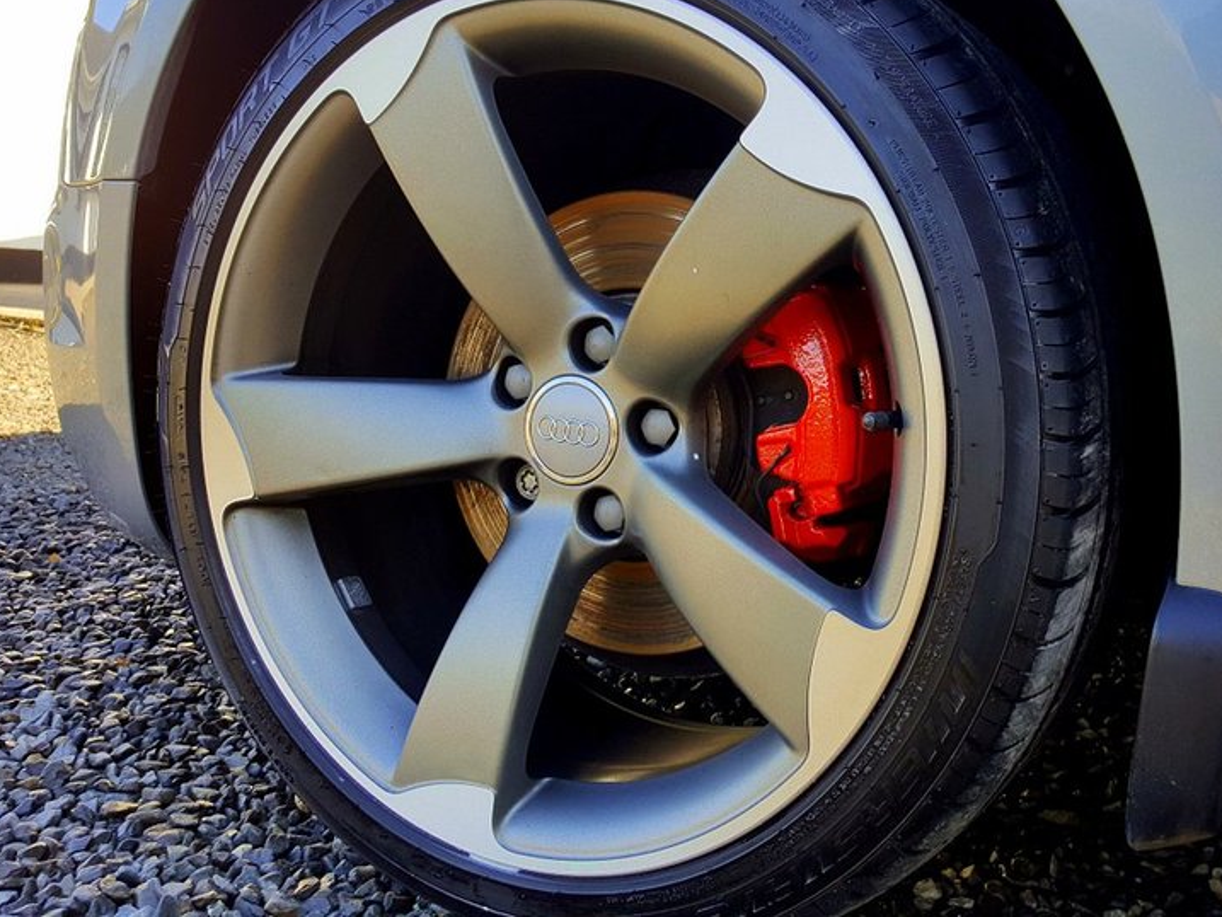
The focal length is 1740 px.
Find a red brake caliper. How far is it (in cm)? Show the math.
Pixel: (825, 426)
Edge pixels: (825, 287), (829, 559)
Size in pixels = √((829 − 825)² + (559 − 287)²) = 272 px
Real size ≈ 16.8 cm
Depth = focal length × real size / size in pixels = 1740 × 16.8 / 272 = 107.5 cm
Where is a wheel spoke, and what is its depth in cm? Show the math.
Pixel: (479, 196)
Edge pixels: (420, 60), (549, 346)
Size in pixels = √((549 − 420)² + (346 − 60)²) = 314 px
Real size ≈ 18.4 cm
Depth = focal length × real size / size in pixels = 1740 × 18.4 / 314 = 102.0 cm
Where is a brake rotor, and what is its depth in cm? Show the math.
Pixel: (478, 348)
Edge pixels: (590, 198), (600, 648)
Size in pixels = √((600 − 590)² + (648 − 198)²) = 450 px
Real size ≈ 31.6 cm
Depth = focal length × real size / size in pixels = 1740 × 31.6 / 450 = 122.2 cm
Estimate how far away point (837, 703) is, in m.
0.914
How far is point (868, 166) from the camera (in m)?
0.895
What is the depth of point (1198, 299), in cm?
83.4
